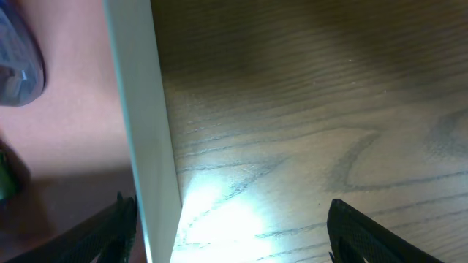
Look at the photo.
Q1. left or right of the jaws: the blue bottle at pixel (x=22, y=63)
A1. left

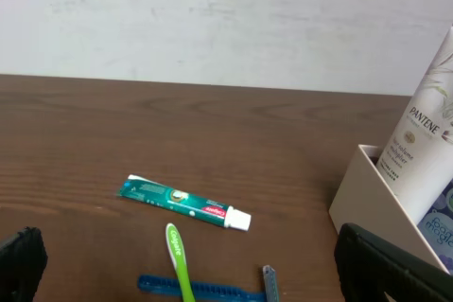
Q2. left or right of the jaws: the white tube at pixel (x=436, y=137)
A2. right

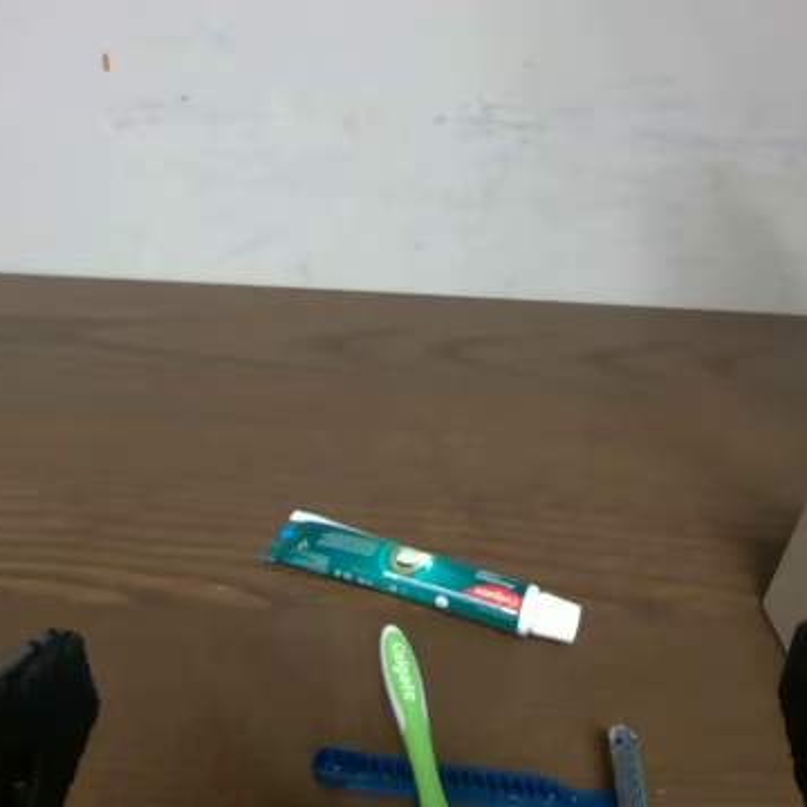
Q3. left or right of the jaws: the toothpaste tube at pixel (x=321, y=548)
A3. left

